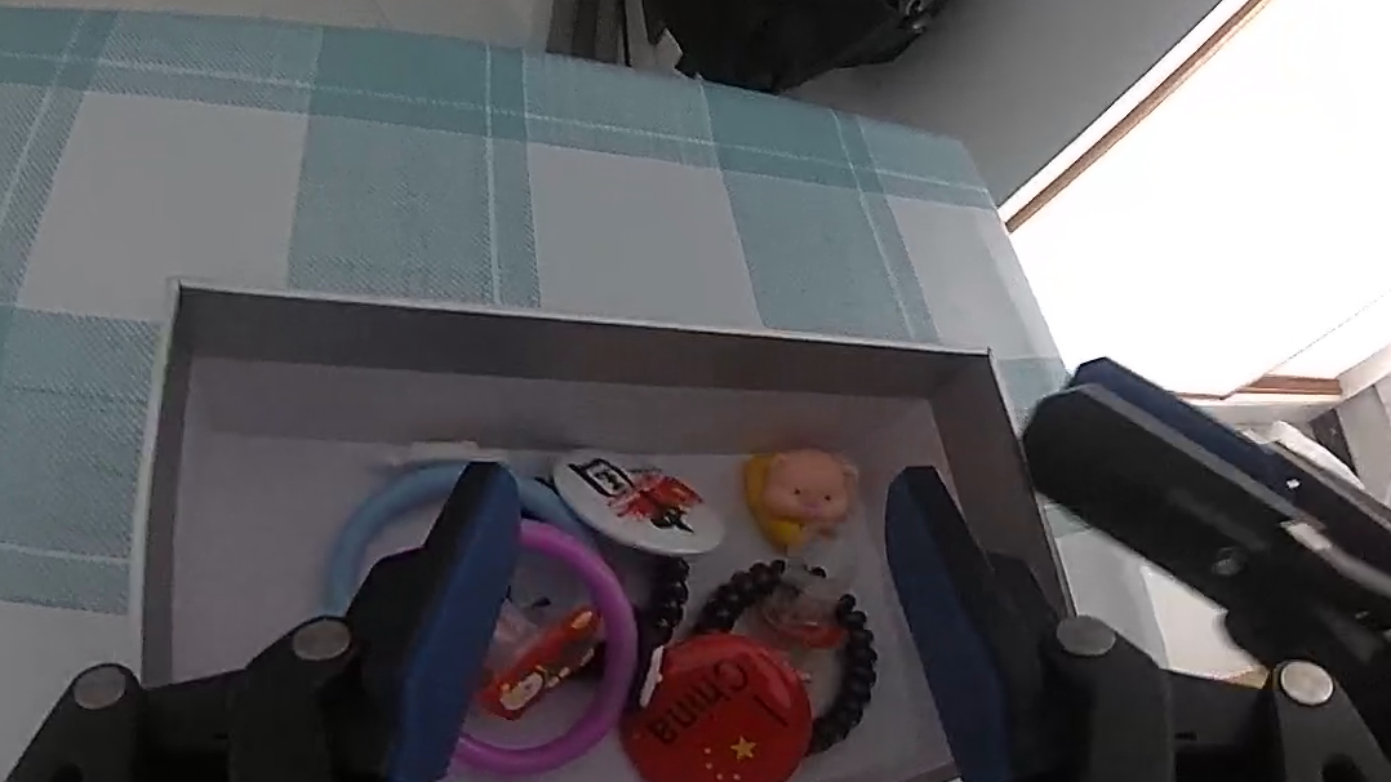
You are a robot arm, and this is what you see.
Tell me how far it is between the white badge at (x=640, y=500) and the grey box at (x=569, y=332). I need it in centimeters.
4.9 cm.
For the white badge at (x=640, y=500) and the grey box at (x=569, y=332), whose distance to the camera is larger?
The white badge.
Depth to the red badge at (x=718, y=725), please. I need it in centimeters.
15.7 cm.
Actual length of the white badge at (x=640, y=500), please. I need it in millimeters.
41 mm.
